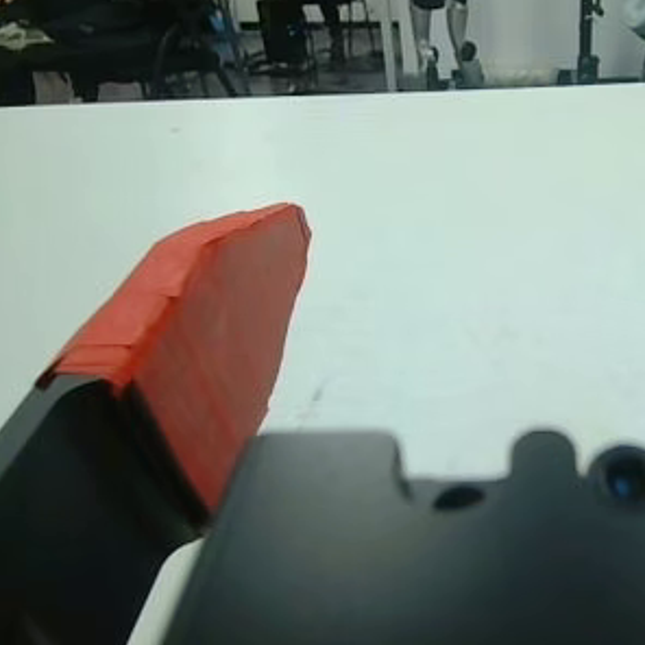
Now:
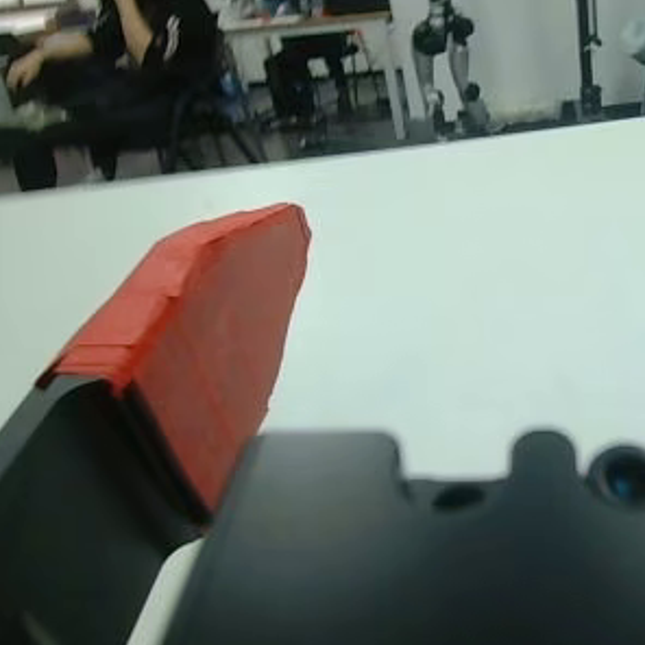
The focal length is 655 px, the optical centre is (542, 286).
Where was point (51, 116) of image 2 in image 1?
[33, 37]
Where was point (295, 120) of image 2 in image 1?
[285, 66]
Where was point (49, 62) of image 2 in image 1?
out of view
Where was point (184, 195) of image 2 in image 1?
[155, 123]
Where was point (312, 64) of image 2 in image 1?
[307, 9]
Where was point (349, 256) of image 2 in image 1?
[316, 194]
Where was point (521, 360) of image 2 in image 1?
[475, 305]
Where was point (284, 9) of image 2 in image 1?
out of view
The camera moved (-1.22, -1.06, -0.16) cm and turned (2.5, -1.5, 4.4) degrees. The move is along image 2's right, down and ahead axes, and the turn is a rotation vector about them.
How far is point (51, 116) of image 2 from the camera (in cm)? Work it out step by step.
Match in image 1: (33, 37)
Lens distortion: small
Corrected for the turn = (33, 37) rotated by (-2.5, 1.5, -4.4) degrees = (51, 111)
Disparity in y = 111 - 116 = -5 px, too small to triangulate
Depth by eye ~ 239.5 cm
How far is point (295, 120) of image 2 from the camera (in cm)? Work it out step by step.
Match in image 1: (285, 66)
Lens distortion: small
Corrected for the turn = (285, 66) rotated by (-2.5, 1.5, -4.4) degrees = (293, 118)
Disparity in x = 293 - 295 = -2 px, too small to triangulate
Depth by eye ~ 346.5 cm
